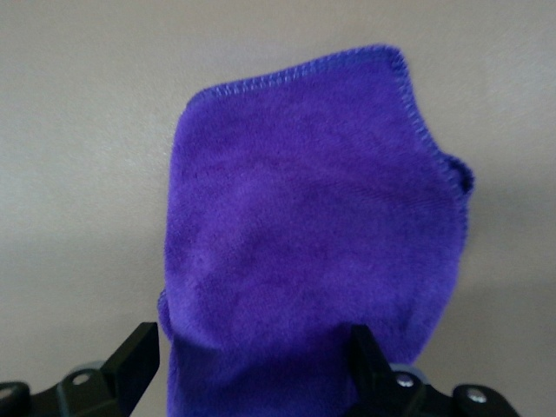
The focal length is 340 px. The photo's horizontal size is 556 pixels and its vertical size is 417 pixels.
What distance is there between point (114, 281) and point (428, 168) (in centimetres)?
16.6

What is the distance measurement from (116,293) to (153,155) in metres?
0.076

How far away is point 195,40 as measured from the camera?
0.158m

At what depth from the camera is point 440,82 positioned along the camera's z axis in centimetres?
14.7

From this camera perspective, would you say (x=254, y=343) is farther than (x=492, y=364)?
No

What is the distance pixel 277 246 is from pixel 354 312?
0.043m

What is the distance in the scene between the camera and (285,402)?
0.139 metres

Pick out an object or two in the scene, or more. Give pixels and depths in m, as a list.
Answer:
- cloth [313,217]: 0.146 m

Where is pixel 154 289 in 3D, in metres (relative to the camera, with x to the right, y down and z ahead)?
(-0.066, 0.042, 0.175)

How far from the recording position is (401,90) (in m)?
0.146

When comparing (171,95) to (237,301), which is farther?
(171,95)

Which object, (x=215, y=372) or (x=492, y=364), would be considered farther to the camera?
(x=492, y=364)

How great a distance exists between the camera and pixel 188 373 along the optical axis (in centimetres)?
13.9

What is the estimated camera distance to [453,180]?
14.6cm

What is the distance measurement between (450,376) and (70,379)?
0.160m

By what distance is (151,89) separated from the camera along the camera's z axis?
163 mm

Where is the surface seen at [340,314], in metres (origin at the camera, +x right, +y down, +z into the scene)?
(0.026, 0.044, 0.143)

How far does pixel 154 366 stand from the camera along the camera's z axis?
145mm
